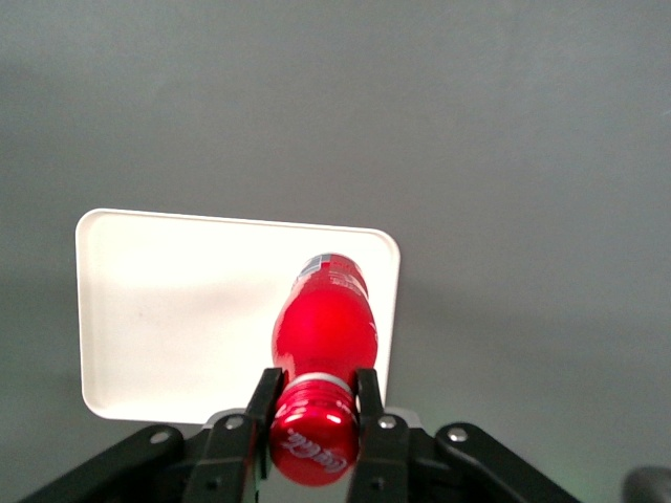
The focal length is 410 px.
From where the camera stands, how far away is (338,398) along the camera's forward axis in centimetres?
12.2

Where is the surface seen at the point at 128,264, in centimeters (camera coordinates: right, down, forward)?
(-25.0, 1.5, 47.4)

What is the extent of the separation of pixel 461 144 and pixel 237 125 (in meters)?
0.25

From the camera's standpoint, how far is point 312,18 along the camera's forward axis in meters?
0.42

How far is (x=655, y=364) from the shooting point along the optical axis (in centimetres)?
51.1

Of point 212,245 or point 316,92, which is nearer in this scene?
point 316,92

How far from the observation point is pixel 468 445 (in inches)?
3.76

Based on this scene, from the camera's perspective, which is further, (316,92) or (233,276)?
(233,276)

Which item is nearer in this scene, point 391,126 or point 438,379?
point 391,126

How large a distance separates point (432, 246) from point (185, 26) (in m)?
0.36

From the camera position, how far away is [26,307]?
485 mm

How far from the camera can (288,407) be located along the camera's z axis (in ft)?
0.39

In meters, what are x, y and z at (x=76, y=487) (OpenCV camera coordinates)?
(-0.057, 0.051, 0.087)

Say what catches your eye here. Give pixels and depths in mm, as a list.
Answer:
- bottle (323, 333): 159 mm
- tray (177, 313): 487 mm

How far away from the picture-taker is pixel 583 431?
1.738ft

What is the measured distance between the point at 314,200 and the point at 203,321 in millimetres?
198

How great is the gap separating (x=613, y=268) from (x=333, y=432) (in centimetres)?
49.7

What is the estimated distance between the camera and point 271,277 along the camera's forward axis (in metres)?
0.48
